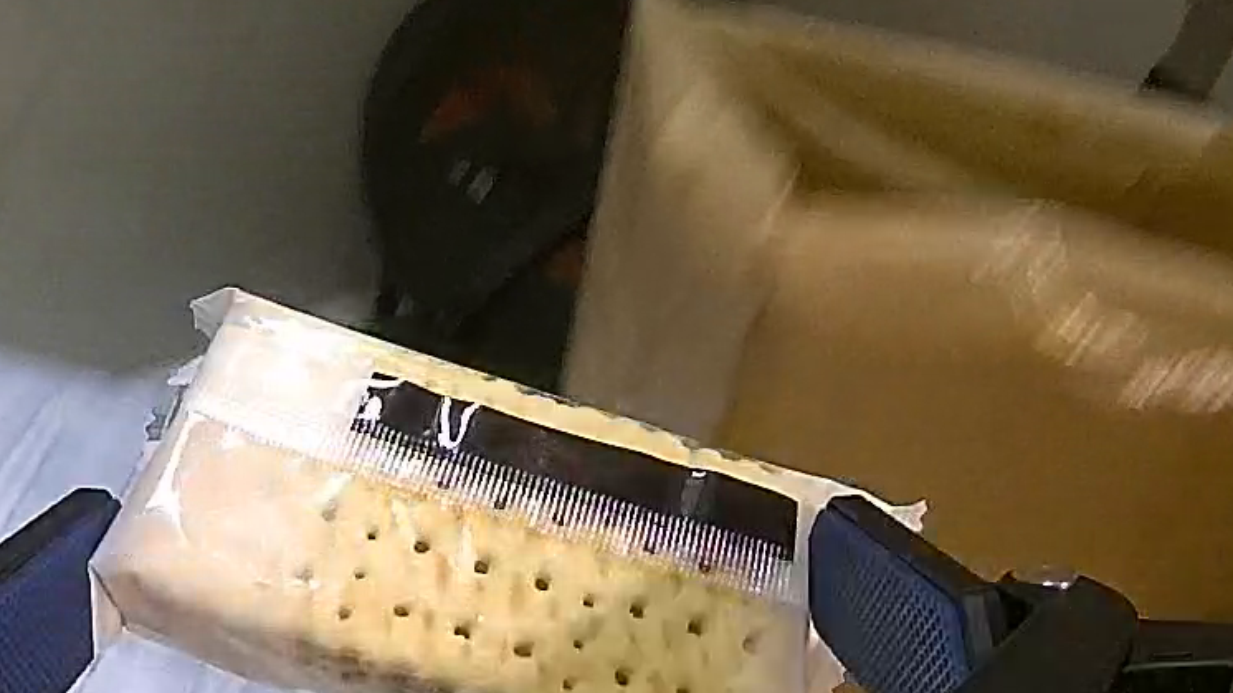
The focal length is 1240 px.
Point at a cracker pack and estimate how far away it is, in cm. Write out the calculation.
Position in the image: (488, 561)
Edge pixels: (146, 457), (816, 669)
Apparent span = sqrt((816 - 146)^2 + (669 - 457)^2) = 703 px
Physical span ≈ 8.0 cm
Depth = focal length * physical span / apparent span = 1240 * 8.0 / 703 = 14.1 cm
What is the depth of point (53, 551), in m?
0.118
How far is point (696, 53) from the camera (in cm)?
34.3
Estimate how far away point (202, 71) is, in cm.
135.8
